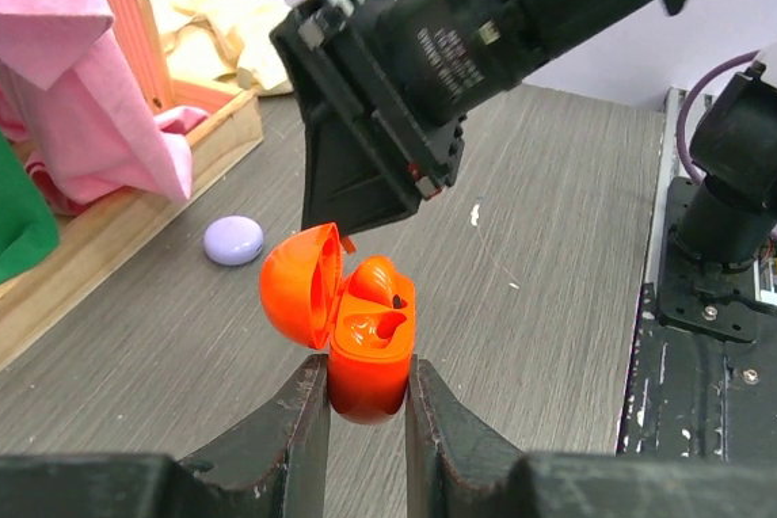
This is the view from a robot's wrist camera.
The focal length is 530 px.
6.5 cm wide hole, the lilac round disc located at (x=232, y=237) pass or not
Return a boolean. True
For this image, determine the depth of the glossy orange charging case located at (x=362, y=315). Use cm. ~13.6 cm.
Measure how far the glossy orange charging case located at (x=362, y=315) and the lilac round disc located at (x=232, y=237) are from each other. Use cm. ~32.2 cm.
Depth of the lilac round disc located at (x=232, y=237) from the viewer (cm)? ~43.3 cm.
